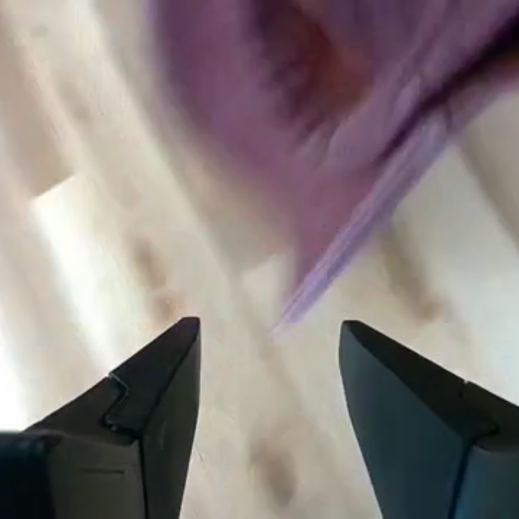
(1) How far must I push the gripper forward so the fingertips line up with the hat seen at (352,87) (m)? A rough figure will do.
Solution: Around 0.15 m forward.
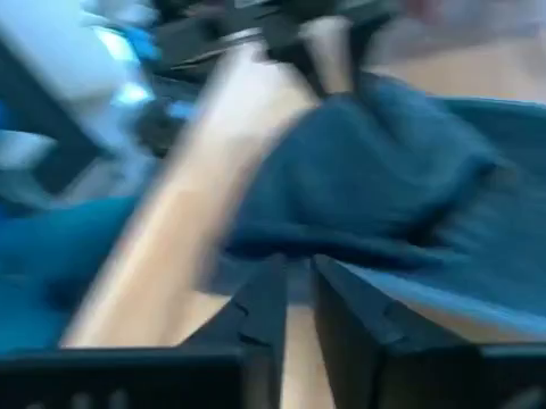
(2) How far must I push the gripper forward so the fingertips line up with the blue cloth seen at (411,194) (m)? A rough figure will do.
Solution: Around 0.08 m forward.
